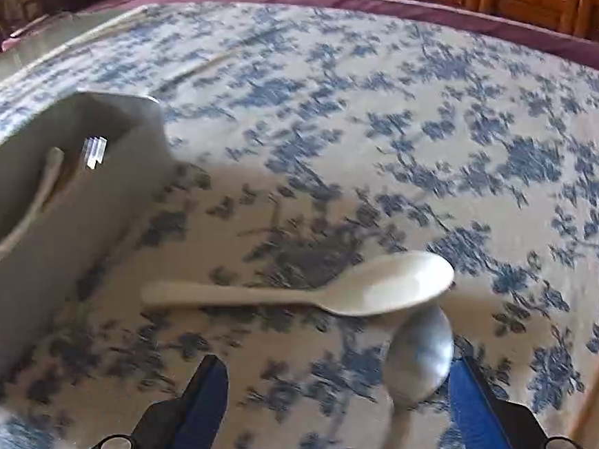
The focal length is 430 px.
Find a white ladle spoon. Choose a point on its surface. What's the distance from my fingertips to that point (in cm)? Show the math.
Where the fingertips would meet: pixel (341, 376), depth ≈ 12.9 cm
White ladle spoon: pixel (388, 283), depth ≈ 19.9 cm
Ahead = object depth - fingertip depth = 19.9 - 12.9 = 7.0 cm
Right of the fingertips ≈ 2.3 cm
Down from the fingertips ≈ -2.5 cm
Distance = √(ahead² + right² + down²) = √(7.0² + 2.3² + (-2.5)²) = 7.8 cm
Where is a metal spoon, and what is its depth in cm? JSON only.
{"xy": [418, 354], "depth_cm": 18.6}
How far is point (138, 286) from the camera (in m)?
0.213
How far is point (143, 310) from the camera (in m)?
0.203
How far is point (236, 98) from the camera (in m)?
0.352
